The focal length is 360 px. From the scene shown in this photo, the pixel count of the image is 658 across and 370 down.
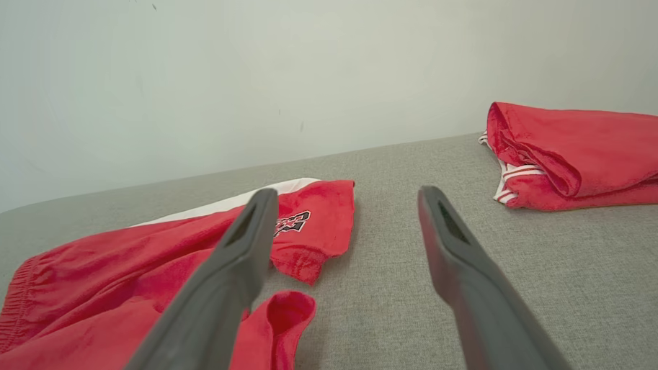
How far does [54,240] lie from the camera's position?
17.02 inches

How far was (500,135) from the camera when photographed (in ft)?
1.263

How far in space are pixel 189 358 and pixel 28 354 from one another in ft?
0.778

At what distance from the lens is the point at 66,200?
22.30 inches

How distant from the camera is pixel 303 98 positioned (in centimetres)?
63.4

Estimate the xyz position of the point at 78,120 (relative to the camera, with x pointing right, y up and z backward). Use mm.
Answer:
(-483, 124, -712)

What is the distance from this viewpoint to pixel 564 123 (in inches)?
13.84

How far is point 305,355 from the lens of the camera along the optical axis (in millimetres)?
223

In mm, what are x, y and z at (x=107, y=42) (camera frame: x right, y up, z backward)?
(-383, 248, -636)

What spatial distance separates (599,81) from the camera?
54.9 centimetres

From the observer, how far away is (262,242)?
9.4 centimetres

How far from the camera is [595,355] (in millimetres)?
179

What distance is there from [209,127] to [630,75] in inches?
29.31

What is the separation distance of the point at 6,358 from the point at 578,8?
75.4 cm

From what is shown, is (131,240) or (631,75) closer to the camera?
(131,240)

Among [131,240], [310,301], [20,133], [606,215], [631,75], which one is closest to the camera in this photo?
[310,301]

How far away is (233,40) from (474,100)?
0.422m

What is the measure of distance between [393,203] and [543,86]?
1.376 ft

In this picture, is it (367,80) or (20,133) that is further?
(20,133)

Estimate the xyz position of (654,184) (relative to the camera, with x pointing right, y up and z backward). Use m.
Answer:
(0.269, 0.000, -0.265)

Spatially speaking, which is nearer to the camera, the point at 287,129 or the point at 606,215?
the point at 606,215

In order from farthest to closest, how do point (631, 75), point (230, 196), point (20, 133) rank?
point (20, 133) > point (631, 75) > point (230, 196)

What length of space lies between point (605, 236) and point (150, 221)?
1.462ft
